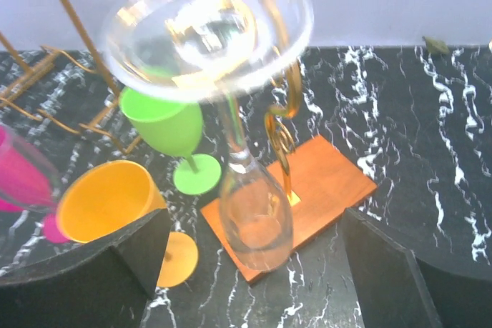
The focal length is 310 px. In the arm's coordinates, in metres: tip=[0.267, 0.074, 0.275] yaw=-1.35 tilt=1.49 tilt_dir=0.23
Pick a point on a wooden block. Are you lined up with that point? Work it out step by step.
Wooden block: pixel (331, 185)
Going straight down, the gripper lands at: (255, 214)
Gap right in the image ≈ 0.076 m
Gap up in the image ≈ 0.162 m
Image right, in the arm's axes = (cos(yaw), sin(yaw)) = (cos(-1.35), sin(-1.35)) = (0.219, -0.976)
Image up, in the arm's axes = (-sin(yaw), cos(yaw)) = (0.976, 0.219)
Move = gap right × image right + gap up × image up = 0.076 × (0.219, -0.976) + 0.162 × (0.976, 0.219) = (0.175, -0.039) m
New position = tip + move = (0.267, 0.074) + (0.175, -0.039) = (0.442, 0.035) m
Distance to move = √(0.175² + (-0.039)²) = 0.179 m
Lined up (within 0.02 m)? 0.179 ≥ 0.02, so no
